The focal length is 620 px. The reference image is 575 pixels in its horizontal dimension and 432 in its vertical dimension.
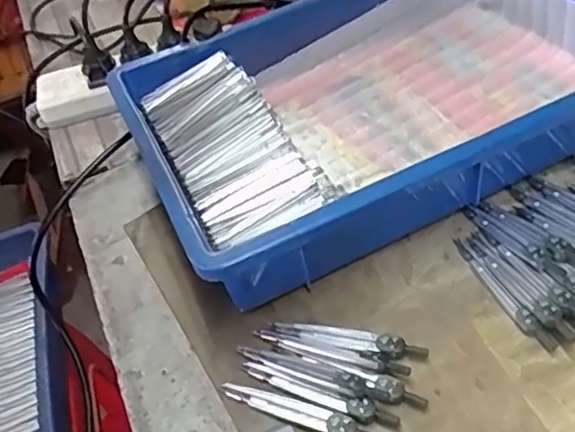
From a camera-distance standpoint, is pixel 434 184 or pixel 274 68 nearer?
pixel 434 184

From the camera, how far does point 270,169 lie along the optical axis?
1.617 ft

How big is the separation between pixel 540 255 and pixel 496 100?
19.1cm

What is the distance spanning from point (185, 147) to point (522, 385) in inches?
12.17

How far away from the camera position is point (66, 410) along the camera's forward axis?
0.594 m

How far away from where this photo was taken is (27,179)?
1586mm

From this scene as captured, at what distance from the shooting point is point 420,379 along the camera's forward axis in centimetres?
39.6

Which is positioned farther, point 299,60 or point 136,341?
point 299,60

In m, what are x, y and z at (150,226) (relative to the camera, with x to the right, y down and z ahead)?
(-0.116, 0.009, 0.536)

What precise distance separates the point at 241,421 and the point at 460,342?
6.02 inches

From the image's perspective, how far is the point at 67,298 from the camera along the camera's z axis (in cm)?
130.5

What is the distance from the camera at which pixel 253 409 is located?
0.403 metres

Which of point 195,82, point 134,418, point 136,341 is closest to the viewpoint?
point 134,418

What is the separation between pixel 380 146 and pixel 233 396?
253mm

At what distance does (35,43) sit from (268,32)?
14.16 inches

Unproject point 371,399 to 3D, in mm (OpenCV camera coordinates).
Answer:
(52, 114, 384)

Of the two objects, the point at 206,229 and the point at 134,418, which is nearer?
the point at 134,418

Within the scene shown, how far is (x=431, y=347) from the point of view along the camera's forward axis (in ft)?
1.356

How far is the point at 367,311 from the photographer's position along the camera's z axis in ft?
1.456

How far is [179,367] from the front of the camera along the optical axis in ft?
1.427

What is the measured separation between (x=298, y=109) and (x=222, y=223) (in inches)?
6.53

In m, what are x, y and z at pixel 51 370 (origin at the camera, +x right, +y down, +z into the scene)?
(-0.224, 0.147, 0.602)

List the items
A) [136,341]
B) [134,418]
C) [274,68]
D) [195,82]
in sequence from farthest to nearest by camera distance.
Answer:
[274,68] > [195,82] > [136,341] > [134,418]
